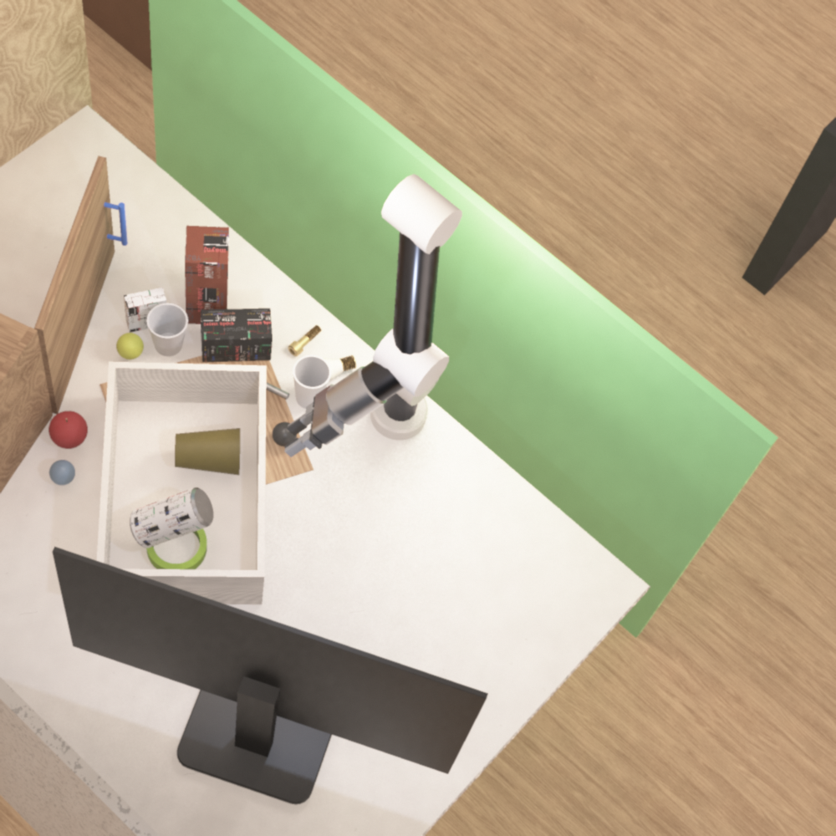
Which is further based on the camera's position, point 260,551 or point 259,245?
point 259,245

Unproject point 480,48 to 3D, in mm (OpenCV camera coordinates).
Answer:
(156, -929, 3981)

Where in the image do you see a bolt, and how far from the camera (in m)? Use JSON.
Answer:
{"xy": [303, 341], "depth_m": 2.809}

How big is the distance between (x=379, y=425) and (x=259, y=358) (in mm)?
248

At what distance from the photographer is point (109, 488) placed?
8.410 feet

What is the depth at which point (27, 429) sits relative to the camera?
2.61m

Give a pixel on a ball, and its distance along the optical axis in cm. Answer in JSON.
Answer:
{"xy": [62, 472], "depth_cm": 261.5}

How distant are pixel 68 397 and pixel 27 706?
738 millimetres

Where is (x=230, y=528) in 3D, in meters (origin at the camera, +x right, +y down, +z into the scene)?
(-0.313, 0.185, 2.643)

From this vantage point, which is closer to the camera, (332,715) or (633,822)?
(332,715)

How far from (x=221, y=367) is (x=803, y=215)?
1.46 m

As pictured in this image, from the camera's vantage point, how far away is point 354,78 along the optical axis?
12.760ft

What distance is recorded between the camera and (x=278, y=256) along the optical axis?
3299 millimetres

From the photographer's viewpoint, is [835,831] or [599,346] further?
[835,831]

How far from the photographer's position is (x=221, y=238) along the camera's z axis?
267.4 centimetres

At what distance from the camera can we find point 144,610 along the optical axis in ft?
7.02

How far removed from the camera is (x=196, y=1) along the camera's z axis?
2858 mm

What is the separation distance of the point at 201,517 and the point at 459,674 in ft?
1.61

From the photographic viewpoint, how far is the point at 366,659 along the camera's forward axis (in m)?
2.04
